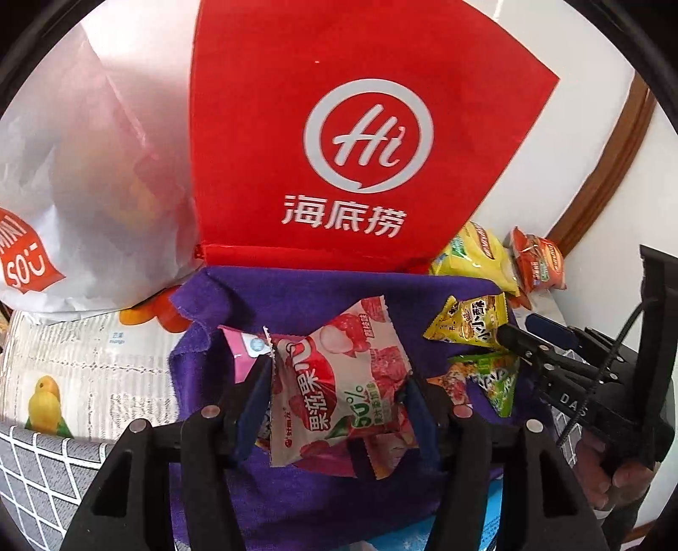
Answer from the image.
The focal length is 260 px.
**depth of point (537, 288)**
37.4 cm

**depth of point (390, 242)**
21.7 cm

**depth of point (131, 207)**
13.3 cm

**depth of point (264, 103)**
11.1 cm

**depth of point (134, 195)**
13.2 cm

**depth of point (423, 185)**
17.2 cm

